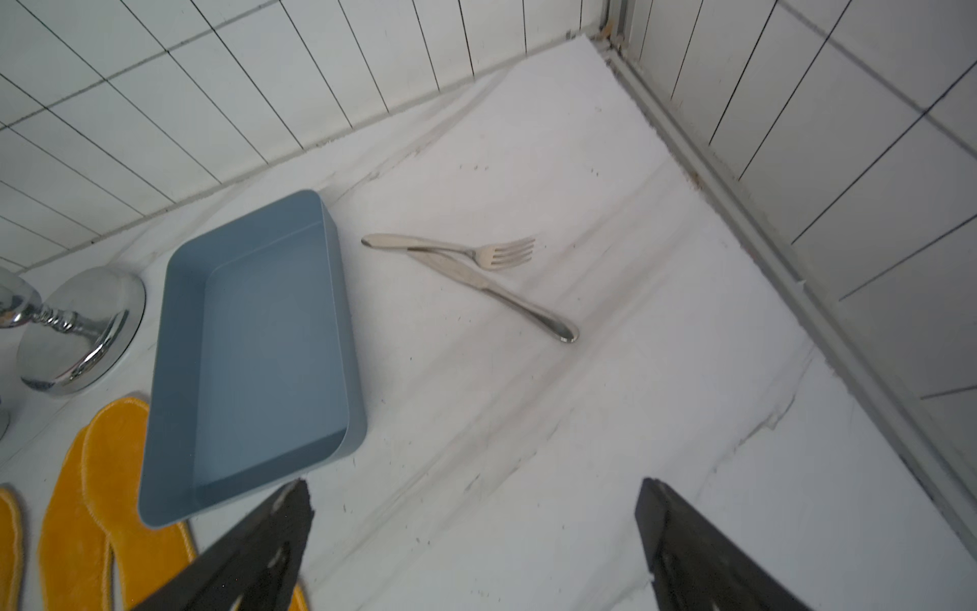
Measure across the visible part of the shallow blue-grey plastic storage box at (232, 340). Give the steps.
Physical size ≈ 25.9 cm
Endpoints: (216, 228), (255, 488)
Apparent size = √((255 - 216)² + (488 - 228)²) = 263 px
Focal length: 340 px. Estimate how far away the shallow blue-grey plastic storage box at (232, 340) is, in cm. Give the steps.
Distance from the camera = focal length · physical size / apparent size = 340 · 25.9 / 263 = 33.5 cm
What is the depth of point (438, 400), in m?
0.29
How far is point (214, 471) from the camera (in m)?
0.31
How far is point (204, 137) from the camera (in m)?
0.45
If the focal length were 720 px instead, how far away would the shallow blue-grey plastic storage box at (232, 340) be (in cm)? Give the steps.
Distance from the camera = focal length · physical size / apparent size = 720 · 25.9 / 263 = 70.9 cm
